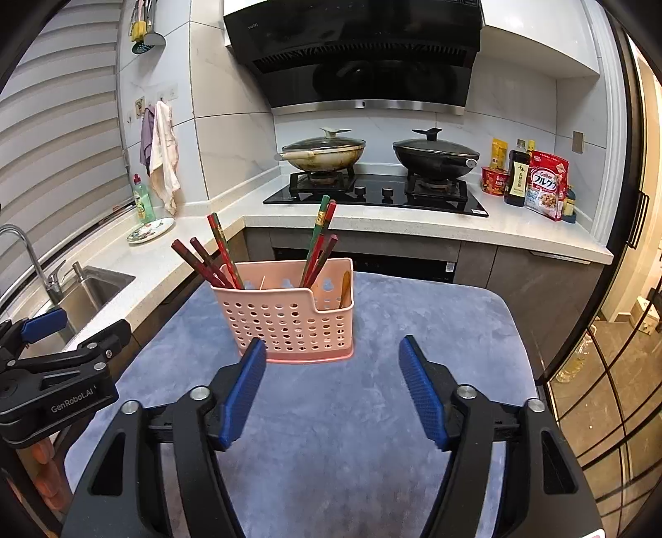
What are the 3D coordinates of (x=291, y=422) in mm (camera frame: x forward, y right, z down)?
(301, -56, 193)

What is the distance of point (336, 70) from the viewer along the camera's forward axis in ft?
2.62

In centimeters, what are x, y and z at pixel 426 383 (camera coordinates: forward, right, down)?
(8.3, 3.4, 3.8)

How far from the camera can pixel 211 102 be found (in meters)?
0.68

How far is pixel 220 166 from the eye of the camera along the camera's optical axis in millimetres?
824

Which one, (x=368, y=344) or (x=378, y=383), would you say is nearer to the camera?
(x=378, y=383)

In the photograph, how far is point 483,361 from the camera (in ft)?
1.16

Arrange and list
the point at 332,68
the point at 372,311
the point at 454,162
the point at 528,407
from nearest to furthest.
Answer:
the point at 528,407 < the point at 372,311 < the point at 454,162 < the point at 332,68

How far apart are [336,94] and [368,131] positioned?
0.788ft

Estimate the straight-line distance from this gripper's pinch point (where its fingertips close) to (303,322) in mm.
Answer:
212

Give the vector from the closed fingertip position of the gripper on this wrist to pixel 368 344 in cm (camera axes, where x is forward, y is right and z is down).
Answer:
(28.1, 5.8, 7.3)

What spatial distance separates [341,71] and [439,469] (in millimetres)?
1226

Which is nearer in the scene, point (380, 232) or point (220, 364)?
point (220, 364)

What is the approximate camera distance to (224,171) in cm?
85.4

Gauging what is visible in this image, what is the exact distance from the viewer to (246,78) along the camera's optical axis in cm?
81.6

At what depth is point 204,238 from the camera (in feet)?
2.18

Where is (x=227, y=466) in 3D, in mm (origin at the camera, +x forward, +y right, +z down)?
(240, -134, 239)

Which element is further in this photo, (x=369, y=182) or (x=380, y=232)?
(x=369, y=182)

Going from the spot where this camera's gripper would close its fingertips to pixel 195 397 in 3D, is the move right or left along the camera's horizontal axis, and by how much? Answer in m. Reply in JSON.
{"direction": "left", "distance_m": 0.047}

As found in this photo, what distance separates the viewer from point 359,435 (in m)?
0.28

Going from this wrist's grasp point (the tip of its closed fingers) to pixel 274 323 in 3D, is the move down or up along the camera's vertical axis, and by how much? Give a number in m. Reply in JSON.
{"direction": "down", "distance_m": 0.024}

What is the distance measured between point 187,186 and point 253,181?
1.057ft

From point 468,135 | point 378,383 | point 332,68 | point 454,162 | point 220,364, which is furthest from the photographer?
point 468,135

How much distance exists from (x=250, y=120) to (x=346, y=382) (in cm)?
109.4

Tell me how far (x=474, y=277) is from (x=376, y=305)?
17.04 inches

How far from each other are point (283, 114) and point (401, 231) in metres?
0.92

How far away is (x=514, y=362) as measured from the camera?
0.34 metres
